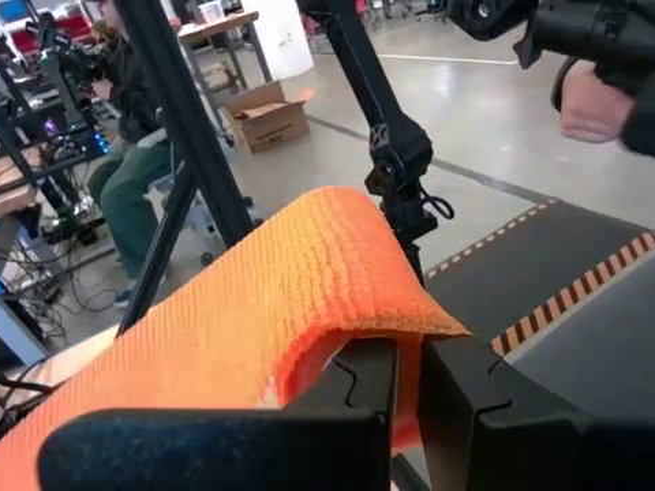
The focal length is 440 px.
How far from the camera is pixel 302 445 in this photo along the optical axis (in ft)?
0.11

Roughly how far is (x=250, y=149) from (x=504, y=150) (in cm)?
202.8

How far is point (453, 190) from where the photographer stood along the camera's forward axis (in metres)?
2.32

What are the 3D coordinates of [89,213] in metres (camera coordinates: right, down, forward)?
(-1.601, -0.216, 3.078)

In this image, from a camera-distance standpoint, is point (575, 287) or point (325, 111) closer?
point (575, 287)

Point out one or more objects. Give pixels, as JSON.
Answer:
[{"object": "bandage", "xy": [287, 292]}]

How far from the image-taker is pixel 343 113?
12.832 ft

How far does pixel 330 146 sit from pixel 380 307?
3.43 meters

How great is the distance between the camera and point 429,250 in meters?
1.92

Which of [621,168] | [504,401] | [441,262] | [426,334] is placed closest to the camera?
[504,401]

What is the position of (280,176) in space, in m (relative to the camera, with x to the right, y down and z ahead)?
(-0.330, -0.491, 3.189)

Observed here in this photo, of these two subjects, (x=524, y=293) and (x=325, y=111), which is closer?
(x=524, y=293)

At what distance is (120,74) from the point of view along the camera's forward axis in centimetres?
222.6

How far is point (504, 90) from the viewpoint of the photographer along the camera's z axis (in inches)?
133.67

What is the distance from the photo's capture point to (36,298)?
2.55 m

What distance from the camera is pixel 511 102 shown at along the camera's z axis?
3135 mm

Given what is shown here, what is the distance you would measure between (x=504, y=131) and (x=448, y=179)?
65.8 cm

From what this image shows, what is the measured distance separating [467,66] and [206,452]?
15.584 feet
